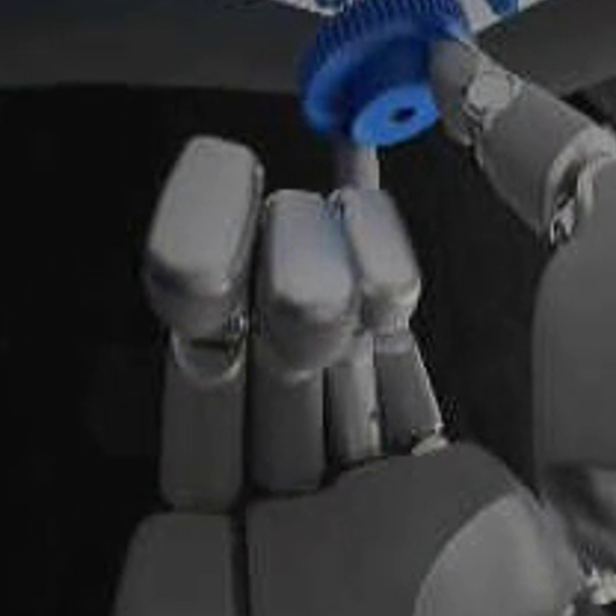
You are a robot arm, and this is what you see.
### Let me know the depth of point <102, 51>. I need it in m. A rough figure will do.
Measured from the camera, point <102, 51> is 0.20 metres away.

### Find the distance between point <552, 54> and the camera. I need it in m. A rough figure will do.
From where the picture was taken, point <552, 54> is about 0.33 metres away.

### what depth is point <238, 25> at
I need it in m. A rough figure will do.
From where the picture was taken, point <238, 25> is about 0.21 metres away.

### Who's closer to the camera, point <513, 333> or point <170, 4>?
Of the two, point <513, 333> and point <170, 4>, the one nearest the camera is point <170, 4>.

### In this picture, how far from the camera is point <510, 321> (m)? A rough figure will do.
Looking through the camera, point <510, 321> is about 1.28 metres away.

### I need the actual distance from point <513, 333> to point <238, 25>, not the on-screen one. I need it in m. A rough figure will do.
Straight-line distance, point <513, 333> to point <238, 25>: 1.32 metres.

